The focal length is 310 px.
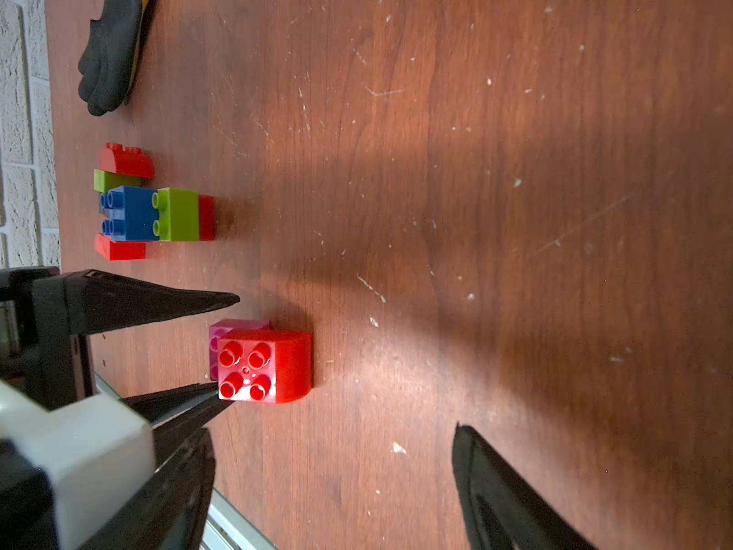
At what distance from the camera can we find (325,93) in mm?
154

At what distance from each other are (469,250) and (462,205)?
0.054ft

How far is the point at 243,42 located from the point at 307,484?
0.255 m

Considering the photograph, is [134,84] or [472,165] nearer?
[472,165]

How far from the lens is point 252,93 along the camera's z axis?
18.3cm

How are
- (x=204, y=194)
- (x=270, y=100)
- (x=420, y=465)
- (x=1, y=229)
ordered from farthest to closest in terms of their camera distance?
(x=1, y=229)
(x=204, y=194)
(x=270, y=100)
(x=420, y=465)

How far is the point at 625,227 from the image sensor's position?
3.99 inches

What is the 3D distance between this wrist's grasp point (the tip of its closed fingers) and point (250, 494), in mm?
173

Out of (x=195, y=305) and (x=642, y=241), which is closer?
(x=642, y=241)

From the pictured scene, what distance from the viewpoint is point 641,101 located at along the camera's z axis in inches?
3.84

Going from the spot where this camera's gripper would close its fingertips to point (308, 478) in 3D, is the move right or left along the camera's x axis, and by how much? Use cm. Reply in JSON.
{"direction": "left", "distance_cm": 2.7}

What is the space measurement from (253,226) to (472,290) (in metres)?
0.136

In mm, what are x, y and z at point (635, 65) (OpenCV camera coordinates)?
(78, -57, 97)

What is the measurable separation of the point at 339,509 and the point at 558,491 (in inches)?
4.39

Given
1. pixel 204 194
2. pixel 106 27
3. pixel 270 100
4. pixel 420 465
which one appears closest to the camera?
pixel 420 465

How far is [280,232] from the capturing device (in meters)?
0.179

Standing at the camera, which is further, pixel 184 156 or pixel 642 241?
pixel 184 156

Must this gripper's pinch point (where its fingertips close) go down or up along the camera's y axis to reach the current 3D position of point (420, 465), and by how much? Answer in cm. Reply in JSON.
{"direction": "down", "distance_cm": 3.0}

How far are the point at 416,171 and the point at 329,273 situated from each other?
64mm

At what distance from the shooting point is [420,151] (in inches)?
5.17

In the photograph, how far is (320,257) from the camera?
16.4cm

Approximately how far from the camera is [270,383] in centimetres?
15.1

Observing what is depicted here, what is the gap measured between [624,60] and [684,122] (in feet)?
0.076

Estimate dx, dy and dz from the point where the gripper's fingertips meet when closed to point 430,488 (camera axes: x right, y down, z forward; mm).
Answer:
(37, 39, 46)

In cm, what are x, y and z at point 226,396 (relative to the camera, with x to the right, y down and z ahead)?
(-7.2, 5.8, 15.2)

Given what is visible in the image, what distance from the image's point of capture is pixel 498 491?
75 mm

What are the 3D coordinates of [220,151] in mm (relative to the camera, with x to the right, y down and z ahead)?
(-102, -80, 204)
